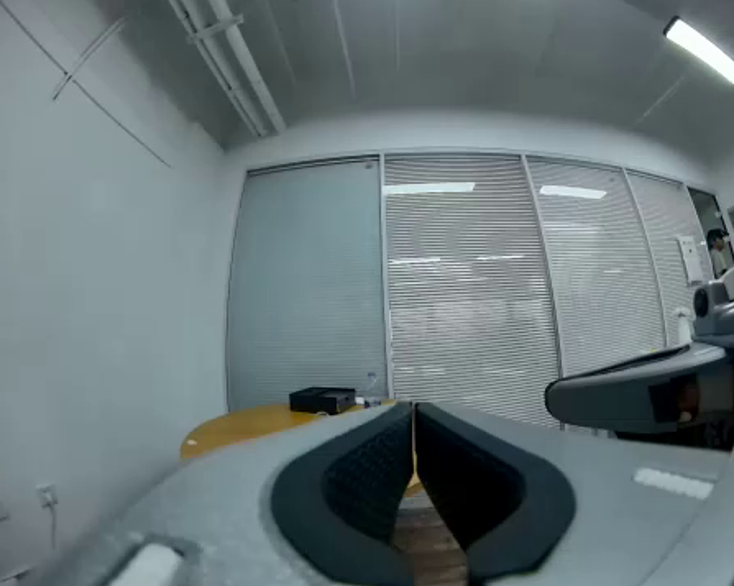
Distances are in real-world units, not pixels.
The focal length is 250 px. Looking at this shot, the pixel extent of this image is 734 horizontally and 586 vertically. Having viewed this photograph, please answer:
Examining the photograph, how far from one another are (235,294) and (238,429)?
104.9 cm

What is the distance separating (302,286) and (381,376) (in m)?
0.754

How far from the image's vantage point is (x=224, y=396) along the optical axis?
5.058 feet

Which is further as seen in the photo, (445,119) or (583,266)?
(445,119)

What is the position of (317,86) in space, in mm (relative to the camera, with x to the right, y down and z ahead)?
(-543, -1949, 1944)

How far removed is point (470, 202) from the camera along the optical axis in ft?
5.094

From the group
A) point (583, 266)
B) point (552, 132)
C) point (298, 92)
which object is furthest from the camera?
point (298, 92)

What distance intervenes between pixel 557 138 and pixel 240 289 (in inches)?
113.03

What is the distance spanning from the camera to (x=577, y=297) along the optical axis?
1318 mm

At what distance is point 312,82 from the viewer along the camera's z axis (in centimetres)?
196.1

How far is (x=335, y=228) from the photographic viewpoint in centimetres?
165.4

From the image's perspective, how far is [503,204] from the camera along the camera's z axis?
1515 mm

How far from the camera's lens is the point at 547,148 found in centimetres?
154.6

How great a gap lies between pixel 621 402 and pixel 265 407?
1.380m

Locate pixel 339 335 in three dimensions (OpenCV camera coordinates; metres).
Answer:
(-0.173, 0.261, 1.519)

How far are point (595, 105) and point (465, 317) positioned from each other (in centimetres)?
283.2

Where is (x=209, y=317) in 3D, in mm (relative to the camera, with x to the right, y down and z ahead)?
(-1096, 174, 1623)

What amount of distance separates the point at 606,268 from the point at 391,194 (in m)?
1.721

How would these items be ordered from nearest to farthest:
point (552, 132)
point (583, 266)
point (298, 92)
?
1. point (583, 266)
2. point (552, 132)
3. point (298, 92)

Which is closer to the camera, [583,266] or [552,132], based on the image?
[583,266]

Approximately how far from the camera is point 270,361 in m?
1.554

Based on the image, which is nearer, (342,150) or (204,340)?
(204,340)

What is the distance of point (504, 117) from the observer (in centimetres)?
165.0
